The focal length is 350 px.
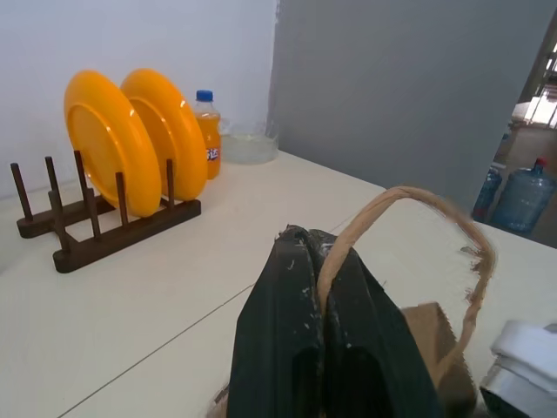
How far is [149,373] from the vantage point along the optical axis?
0.284 meters

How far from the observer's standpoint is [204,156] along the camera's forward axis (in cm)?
43.0

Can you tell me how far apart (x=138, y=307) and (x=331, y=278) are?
32.9 cm

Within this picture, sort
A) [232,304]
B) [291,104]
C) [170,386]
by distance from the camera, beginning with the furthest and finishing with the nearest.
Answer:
1. [291,104]
2. [232,304]
3. [170,386]

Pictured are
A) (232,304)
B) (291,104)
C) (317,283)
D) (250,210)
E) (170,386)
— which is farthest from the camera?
(291,104)

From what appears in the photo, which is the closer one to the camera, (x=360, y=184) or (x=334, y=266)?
(x=334, y=266)

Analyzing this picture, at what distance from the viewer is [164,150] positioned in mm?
440

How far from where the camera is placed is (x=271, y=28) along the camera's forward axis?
0.820 meters

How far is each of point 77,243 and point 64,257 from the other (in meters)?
0.026

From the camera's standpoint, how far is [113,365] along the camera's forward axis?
287mm

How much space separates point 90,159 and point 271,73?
0.565m

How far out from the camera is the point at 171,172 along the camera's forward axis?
1.491ft

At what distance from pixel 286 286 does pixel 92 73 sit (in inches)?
15.55

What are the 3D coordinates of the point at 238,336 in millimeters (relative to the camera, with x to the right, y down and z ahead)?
(-7, 22, 61)

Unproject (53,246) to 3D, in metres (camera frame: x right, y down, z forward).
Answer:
(-0.279, 0.043, 0.422)

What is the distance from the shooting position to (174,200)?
48.5 centimetres

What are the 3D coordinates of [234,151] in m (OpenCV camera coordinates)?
(-0.093, -0.126, 0.724)

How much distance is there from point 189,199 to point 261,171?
0.251 meters

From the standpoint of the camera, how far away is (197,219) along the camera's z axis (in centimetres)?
51.1

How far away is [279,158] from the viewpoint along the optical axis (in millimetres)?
800

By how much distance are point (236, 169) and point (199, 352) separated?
1.499 ft

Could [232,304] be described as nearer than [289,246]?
No

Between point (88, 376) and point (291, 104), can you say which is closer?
point (88, 376)
